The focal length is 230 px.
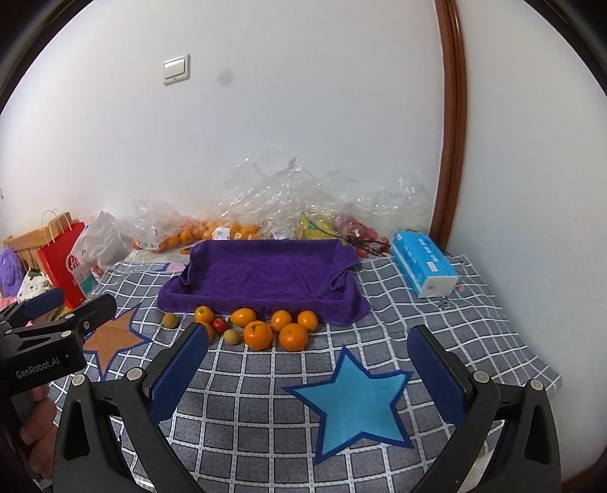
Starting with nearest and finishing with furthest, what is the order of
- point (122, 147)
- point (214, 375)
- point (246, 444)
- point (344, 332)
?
point (246, 444) → point (214, 375) → point (344, 332) → point (122, 147)

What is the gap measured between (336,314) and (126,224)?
512 mm

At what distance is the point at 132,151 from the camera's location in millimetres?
529

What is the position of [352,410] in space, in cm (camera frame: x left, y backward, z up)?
(-5.4, -23.7, -18.4)

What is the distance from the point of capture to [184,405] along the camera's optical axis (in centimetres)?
22.5

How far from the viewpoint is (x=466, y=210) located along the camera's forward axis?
0.556 meters

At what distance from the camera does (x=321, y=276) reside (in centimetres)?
47.0

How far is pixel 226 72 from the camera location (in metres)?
0.449

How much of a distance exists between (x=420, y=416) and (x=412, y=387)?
0.141ft

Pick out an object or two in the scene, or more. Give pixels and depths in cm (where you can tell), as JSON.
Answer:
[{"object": "blue tissue pack", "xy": [425, 267], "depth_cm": 39.1}, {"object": "purple towel", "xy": [266, 273], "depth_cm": 47.9}, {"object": "small red fruit", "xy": [219, 324], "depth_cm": 34.2}, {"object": "red paper bag", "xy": [66, 262]}]

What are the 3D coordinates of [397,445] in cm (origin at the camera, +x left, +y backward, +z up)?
(-10.3, -19.2, -21.7)

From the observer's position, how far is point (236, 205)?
23.15 inches

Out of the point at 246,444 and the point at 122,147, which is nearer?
the point at 246,444

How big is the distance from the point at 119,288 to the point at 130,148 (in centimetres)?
45.0

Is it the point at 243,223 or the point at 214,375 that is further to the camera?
the point at 243,223

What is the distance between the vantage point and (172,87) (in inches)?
17.60

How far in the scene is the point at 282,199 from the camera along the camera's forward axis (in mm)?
570

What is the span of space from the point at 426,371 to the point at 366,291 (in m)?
0.358
